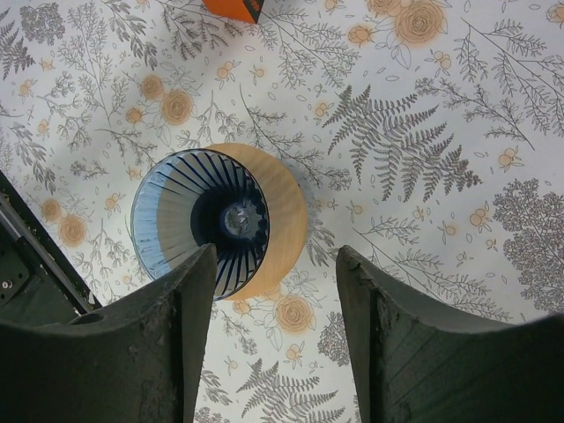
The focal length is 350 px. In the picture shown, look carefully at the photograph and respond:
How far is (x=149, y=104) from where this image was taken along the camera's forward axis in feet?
1.303

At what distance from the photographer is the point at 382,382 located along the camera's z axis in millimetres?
86

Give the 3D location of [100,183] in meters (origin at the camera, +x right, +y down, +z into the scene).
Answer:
(-0.217, -0.035, 0.414)

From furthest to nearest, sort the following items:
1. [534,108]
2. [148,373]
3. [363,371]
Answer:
[534,108] > [363,371] > [148,373]

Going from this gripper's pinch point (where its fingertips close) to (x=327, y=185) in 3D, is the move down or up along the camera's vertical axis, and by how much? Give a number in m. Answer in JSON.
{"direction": "up", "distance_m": 0.045}

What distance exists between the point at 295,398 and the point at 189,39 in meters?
0.409

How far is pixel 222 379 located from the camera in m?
0.382

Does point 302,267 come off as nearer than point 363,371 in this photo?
No

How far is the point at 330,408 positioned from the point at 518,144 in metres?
0.314

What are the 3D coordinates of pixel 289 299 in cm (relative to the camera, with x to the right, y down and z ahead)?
(0.9, 9.1, 36.3)

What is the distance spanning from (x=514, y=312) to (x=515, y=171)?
0.424ft

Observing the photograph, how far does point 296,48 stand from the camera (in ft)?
1.169

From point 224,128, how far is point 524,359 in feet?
1.193

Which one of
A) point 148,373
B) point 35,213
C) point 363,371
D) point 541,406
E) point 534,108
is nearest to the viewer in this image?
point 541,406

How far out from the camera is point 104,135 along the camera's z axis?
1.350 ft

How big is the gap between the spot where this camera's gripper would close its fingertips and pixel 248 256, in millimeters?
103

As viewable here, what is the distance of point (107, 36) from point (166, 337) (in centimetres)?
44.3

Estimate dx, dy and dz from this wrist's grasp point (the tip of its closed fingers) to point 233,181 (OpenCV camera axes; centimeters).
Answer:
(-3.2, -4.0, 10.2)

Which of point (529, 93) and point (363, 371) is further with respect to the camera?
point (529, 93)

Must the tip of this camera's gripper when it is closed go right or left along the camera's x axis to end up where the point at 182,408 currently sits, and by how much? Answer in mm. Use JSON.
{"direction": "left", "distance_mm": 25}

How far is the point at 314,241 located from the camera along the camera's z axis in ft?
1.167

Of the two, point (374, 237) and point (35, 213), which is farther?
point (35, 213)

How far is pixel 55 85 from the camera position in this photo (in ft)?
1.400

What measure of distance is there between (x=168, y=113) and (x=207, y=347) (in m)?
0.268

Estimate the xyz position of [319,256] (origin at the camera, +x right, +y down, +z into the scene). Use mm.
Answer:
(40, 45, 354)

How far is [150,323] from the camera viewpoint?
0.241 ft

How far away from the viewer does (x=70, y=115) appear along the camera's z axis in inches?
16.63
